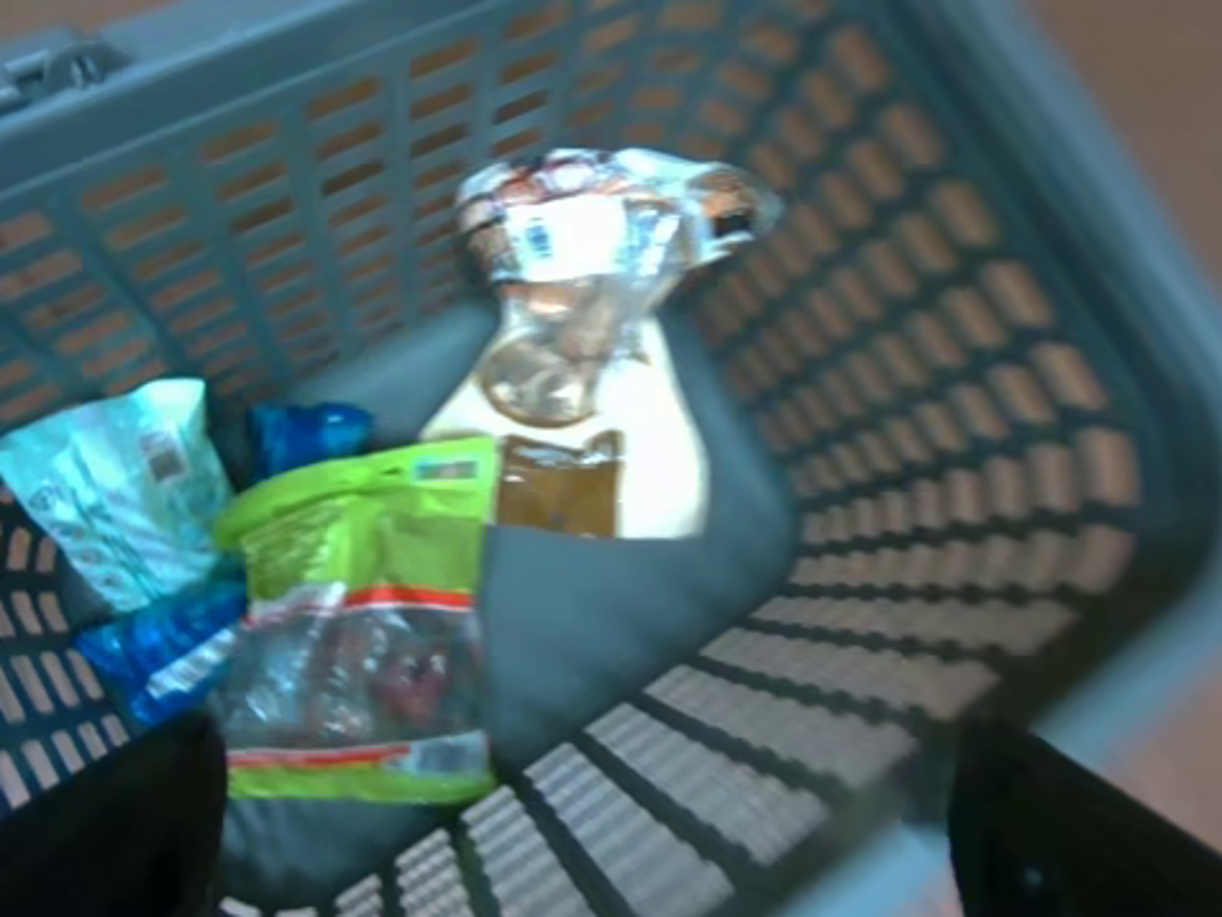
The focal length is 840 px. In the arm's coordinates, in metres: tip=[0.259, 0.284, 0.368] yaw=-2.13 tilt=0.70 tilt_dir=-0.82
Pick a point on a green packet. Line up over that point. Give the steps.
Green packet: pixel (349, 703)
Going straight down, the gripper lands at: (427, 671)
Gap right in the image ≈ -0.038 m
Gap up in the image ≈ -0.015 m
Image right, in the arm's axes = (cos(yaw), sin(yaw)) = (cos(-2.13), sin(-2.13)) = (-0.531, -0.848)
Image up, in the arm's axes = (-sin(yaw), cos(yaw)) = (0.848, -0.531)
Move = gap right · image right + gap up · image up = -0.038 · (-0.531, -0.848) + (-0.015) · (0.848, -0.531) = (0.007, 0.040) m
Goal = tip + move = (0.259, 0.284) + (0.007, 0.040) = (0.266, 0.324) m
Distance to move = √(0.007² + 0.040²) = 0.041 m
Lined up already (within 0.02 m)? 0.041 ≥ 0.02, so no
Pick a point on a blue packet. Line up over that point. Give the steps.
Blue packet: pixel (160, 651)
Going straight down, the gripper lands at: (427, 671)
Gap right in the image ≈ -0.129 m
Gap up in the image ≈ 0.008 m
Image right, in the arm's axes = (cos(yaw), sin(yaw)) = (cos(-2.13), sin(-2.13)) = (-0.531, -0.848)
Image up, in the arm's axes = (-sin(yaw), cos(yaw)) = (0.848, -0.531)
Move = gap right · image right + gap up · image up = -0.129 · (-0.531, -0.848) + 0.008 · (0.848, -0.531) = (0.075, 0.105) m
Goal = tip + move = (0.259, 0.284) + (0.075, 0.105) = (0.334, 0.389) m
Distance to move = √(0.075² + 0.105²) = 0.129 m
Lined up already (within 0.02 m)? 0.129 ≥ 0.02, so no
